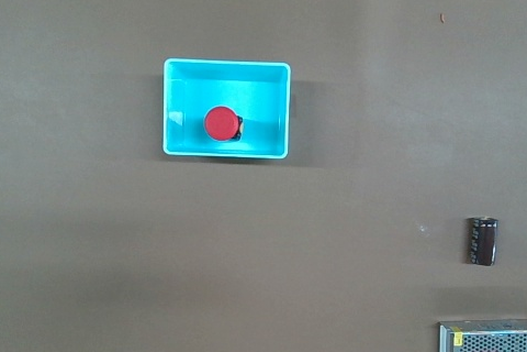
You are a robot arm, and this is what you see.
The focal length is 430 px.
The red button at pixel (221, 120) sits 48.8 centimetres from the camera.
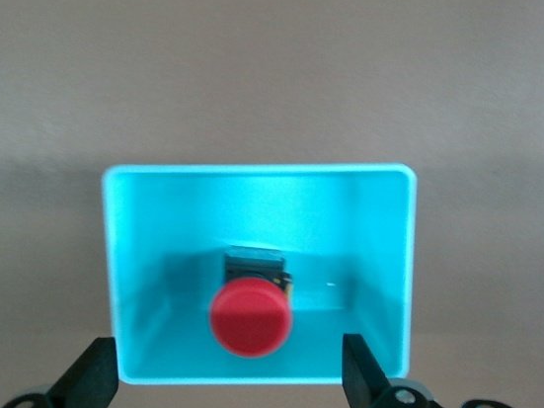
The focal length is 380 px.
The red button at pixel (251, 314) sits 18.7 centimetres from the camera.
